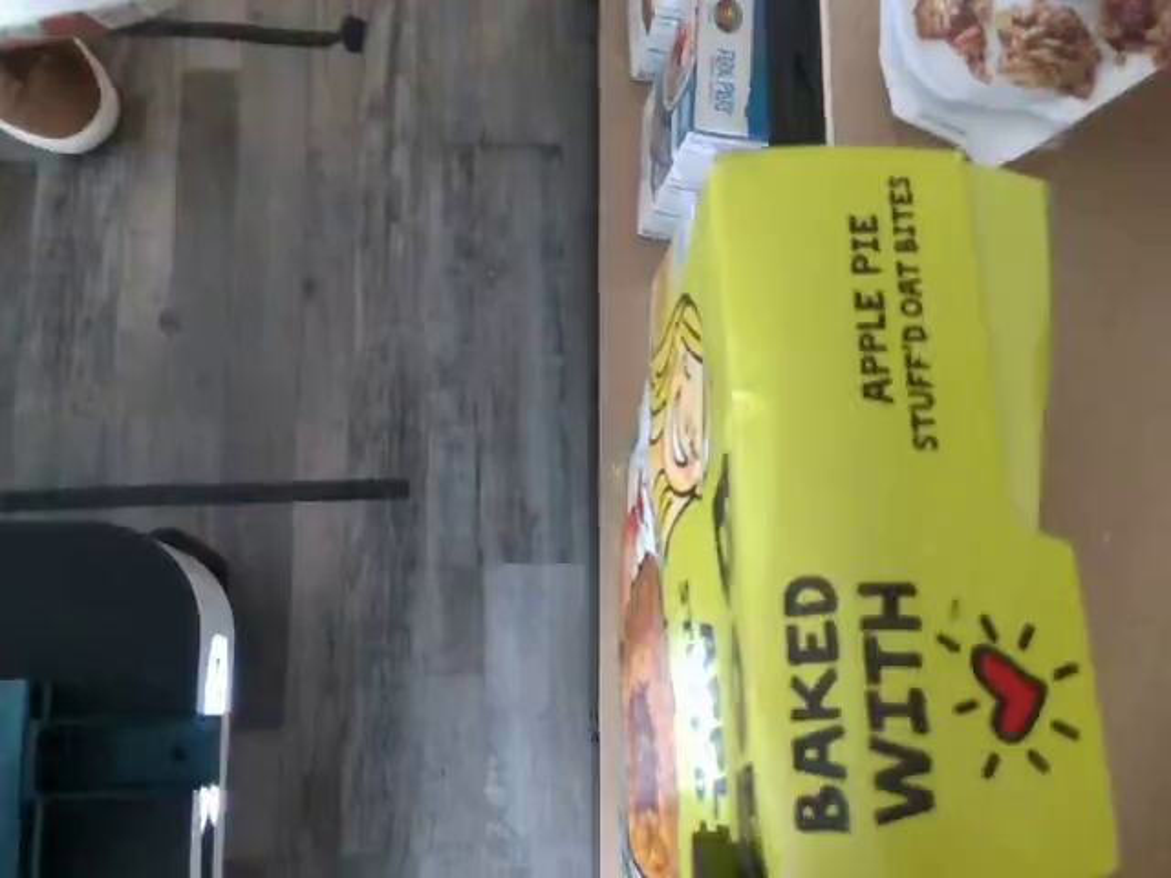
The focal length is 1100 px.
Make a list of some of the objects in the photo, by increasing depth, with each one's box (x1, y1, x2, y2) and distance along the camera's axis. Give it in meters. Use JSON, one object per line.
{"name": "granola cluster", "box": [995, 0, 1103, 99], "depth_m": 0.287}
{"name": "white paper", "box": [880, 0, 1156, 165], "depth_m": 0.320}
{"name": "brown shoe", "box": [0, 40, 121, 155], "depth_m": 1.013}
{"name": "black chair", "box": [115, 16, 366, 53], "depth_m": 1.118}

